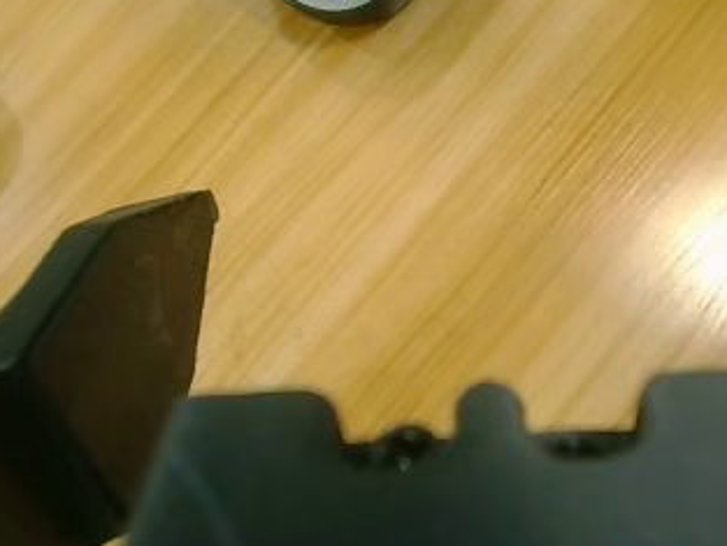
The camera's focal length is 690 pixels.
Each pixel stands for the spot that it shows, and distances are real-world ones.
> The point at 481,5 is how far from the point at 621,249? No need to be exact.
13 centimeters
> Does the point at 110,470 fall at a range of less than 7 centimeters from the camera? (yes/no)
no
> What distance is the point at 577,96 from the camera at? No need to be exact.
29 centimeters
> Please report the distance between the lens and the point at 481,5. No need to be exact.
31 centimeters
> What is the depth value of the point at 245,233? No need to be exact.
31 centimeters
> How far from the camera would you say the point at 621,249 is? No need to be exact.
28 centimeters
